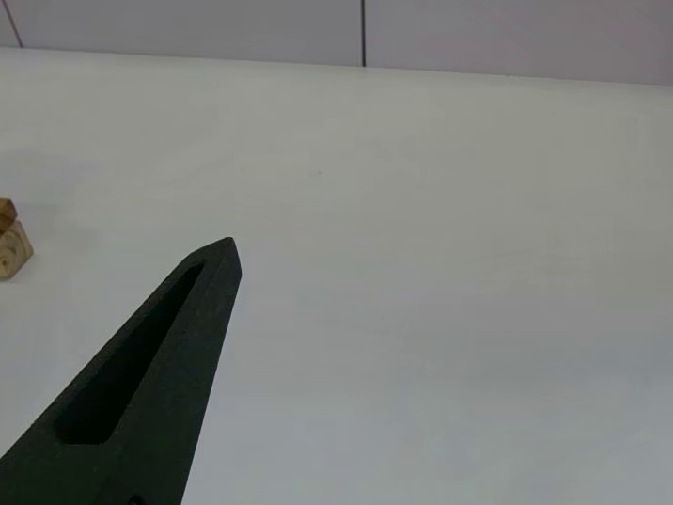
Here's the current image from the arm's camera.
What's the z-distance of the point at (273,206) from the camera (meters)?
0.470 m
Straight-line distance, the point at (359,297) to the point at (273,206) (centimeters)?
12.4 cm
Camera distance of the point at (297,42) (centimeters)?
67.7 cm
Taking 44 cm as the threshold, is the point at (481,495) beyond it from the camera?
nope
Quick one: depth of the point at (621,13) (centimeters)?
59.0 cm
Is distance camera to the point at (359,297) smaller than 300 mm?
nope
